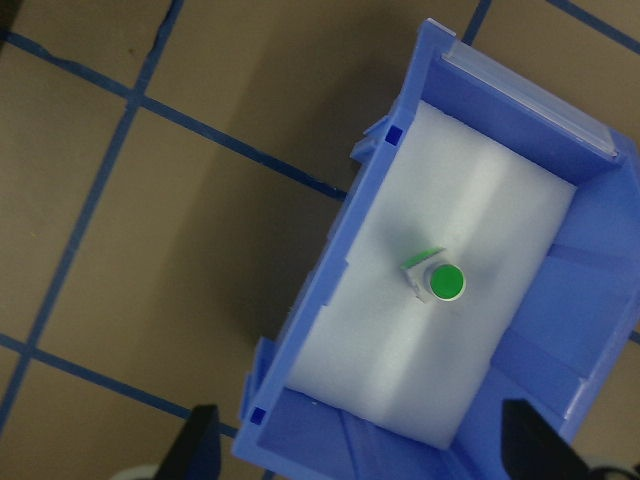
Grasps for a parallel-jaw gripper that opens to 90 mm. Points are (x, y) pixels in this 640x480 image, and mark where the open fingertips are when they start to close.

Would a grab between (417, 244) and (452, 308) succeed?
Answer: Yes

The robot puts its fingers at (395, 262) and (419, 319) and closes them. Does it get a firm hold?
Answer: No

